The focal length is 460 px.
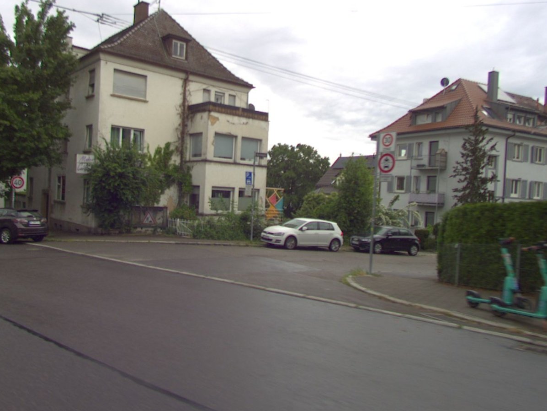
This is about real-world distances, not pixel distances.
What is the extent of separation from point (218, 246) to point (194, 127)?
27.5ft

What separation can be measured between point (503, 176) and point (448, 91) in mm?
9537

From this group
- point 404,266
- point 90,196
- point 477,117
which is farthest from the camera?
point 477,117

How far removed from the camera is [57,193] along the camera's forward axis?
88.5 ft

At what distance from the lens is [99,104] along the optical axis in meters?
22.6

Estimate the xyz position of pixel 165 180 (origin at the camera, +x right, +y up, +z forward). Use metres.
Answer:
(-6.21, 1.39, 25.51)

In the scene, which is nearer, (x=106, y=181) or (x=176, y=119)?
(x=106, y=181)

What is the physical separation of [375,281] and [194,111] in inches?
658

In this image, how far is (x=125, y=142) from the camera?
72.6ft

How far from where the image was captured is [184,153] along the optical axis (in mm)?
26471

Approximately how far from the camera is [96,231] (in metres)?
22.8

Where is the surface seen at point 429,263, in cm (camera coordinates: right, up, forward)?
(699, -258, 2211)

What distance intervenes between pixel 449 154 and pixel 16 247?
34419 mm

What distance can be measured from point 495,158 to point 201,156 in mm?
25063

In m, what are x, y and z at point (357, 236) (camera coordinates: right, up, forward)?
(4.27, -1.57, 24.68)

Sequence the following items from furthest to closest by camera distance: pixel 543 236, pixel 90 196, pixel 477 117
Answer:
pixel 477 117 > pixel 90 196 > pixel 543 236

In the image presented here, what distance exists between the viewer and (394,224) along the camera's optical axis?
30.0 metres

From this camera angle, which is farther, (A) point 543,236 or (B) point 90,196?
(B) point 90,196

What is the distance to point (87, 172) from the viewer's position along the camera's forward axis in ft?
70.4

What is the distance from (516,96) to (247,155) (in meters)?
33.9

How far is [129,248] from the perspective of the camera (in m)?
16.5

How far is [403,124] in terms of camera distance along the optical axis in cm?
4465

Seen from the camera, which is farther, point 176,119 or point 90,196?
point 176,119
